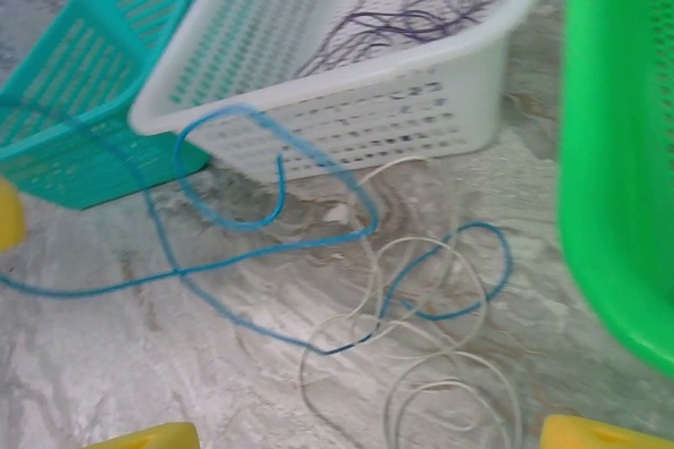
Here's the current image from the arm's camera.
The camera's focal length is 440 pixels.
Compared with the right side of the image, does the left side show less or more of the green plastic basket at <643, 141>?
Less.
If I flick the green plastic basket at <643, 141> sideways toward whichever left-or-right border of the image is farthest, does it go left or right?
Left.
